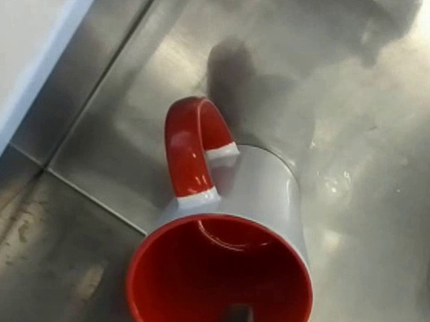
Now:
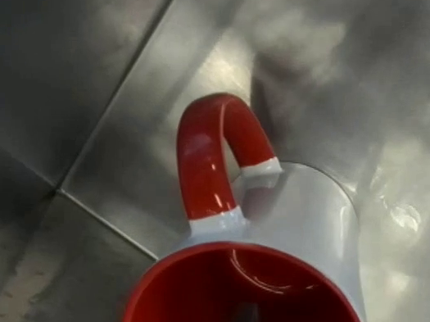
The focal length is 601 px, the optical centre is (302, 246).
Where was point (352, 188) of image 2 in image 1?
[293, 162]
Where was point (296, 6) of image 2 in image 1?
[246, 20]
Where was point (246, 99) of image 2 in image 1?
[207, 95]
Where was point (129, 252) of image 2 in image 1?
[109, 219]
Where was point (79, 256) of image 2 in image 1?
[71, 224]
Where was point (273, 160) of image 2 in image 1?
[232, 144]
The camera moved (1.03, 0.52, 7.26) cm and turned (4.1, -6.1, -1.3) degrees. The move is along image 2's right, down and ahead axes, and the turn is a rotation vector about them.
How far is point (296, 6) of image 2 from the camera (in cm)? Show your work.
In image 1: (246, 20)
Lens distortion: small
Corrected for the turn = (246, 20) rotated by (-4.1, 6.1, 1.3) degrees = (315, 68)
Shift in y = 68 − 6 = 62 px
Pixels from centre = 68 − 246 = -178 px
Depth = (focal length × move down − pixels from centre × move ahead) ÷ shift = (601 × 0.52 − (-178) × 7.26) ÷ 62 = (312.52 − (-1292.28)) ÷ 62 = 1604.8 ÷ 62 = 25.9 cm
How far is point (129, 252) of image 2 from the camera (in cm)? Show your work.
In image 1: (109, 219)
Lens distortion: small
Corrected for the turn = (109, 219) rotated by (-4.1, 6.1, 1.3) degrees = (178, 259)
Shift in x = 178 − 129 = 49 px
Pixels from centre = 178 − 302 = -124 px
Depth = (focal length × move right − pixels from centre × move ahead) ÷ shift = (601 × 1.03 − (-124) × 7.26) ÷ 49 = (619.03 − (-900.24)) ÷ 49 = 1519.27 ÷ 49 = 31.0 cm
